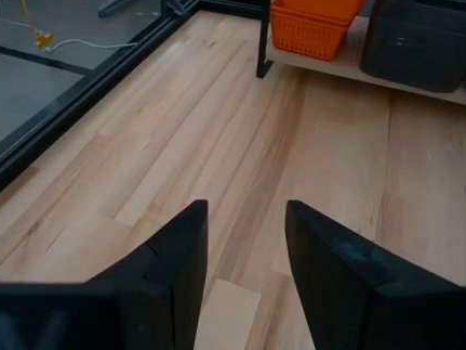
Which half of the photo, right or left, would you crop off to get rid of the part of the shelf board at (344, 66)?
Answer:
right
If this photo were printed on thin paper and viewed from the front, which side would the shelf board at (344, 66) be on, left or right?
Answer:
right
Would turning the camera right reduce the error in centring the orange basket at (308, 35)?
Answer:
yes
